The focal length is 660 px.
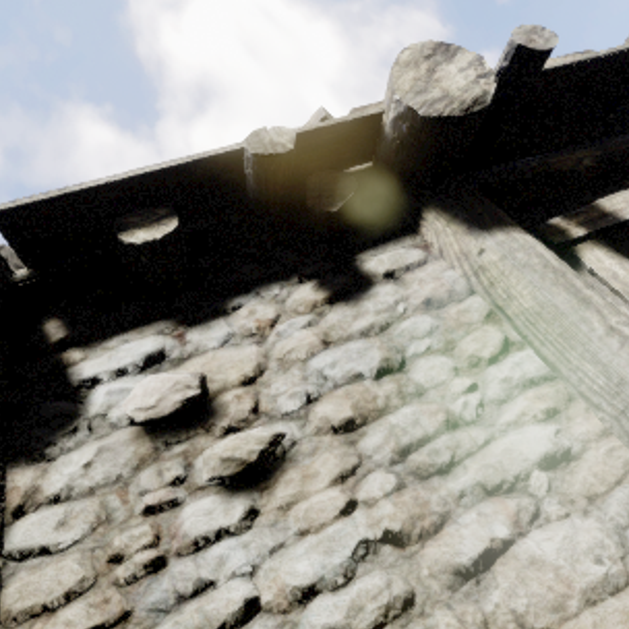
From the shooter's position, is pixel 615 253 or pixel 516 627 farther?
pixel 615 253

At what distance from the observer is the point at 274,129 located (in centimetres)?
320

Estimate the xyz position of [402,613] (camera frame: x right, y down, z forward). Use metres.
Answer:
(0.28, 0.89, 2.10)

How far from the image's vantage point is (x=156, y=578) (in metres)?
2.31

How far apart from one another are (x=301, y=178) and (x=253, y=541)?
2125 millimetres

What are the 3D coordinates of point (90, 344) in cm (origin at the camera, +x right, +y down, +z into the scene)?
(-100, 11, 322)

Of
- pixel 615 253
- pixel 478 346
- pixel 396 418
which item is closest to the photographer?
pixel 396 418

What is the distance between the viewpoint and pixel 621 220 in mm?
3533

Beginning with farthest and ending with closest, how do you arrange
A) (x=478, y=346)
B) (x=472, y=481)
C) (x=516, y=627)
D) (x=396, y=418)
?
(x=478, y=346), (x=396, y=418), (x=472, y=481), (x=516, y=627)

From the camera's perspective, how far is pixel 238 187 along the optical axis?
365 centimetres

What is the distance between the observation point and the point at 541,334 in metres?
2.81

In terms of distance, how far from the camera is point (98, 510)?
2.55 meters

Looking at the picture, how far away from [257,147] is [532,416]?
1.72 m

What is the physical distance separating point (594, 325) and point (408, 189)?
4.71ft

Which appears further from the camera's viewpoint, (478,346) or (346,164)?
(346,164)

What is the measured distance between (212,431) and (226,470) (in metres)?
0.30

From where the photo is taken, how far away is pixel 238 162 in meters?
3.42

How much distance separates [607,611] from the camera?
6.56 ft

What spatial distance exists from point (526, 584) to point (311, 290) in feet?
5.59

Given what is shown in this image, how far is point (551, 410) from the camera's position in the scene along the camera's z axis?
102 inches

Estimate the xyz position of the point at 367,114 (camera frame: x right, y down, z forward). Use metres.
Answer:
(0.29, -1.08, 3.45)

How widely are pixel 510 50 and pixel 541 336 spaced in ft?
5.03

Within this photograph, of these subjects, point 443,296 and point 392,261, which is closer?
point 443,296
